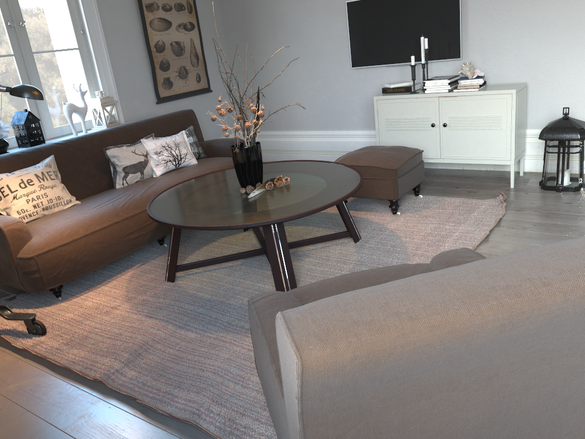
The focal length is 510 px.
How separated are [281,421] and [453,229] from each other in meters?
2.31

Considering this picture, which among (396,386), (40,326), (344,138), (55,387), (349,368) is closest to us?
(349,368)

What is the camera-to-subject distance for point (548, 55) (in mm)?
3968

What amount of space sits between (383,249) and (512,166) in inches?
58.6

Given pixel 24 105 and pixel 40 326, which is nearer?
pixel 40 326

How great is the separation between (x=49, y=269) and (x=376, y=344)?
248 cm

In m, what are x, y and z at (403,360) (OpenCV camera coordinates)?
(0.21, 0.27, 0.96)

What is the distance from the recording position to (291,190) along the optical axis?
2.93 m

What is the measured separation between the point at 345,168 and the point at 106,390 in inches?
73.9

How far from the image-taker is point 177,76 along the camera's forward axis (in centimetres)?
515

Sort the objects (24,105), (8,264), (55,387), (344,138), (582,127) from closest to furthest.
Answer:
(55,387), (8,264), (582,127), (24,105), (344,138)

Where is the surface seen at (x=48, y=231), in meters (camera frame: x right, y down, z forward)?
(-1.42, 0.09, 2.96)

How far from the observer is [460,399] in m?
1.09

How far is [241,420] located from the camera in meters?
1.85

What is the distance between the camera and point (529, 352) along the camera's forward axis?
3.54ft

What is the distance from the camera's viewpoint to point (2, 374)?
2.38 m

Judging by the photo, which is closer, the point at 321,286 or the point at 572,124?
the point at 321,286

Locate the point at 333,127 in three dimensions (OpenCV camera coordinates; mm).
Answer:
(427, -930, 5293)

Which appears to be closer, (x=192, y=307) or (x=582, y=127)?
(x=192, y=307)

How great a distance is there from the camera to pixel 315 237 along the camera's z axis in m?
3.27

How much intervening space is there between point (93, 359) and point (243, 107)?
1.58 m

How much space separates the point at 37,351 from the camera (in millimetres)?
2458

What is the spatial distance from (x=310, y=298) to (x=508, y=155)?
9.05 feet
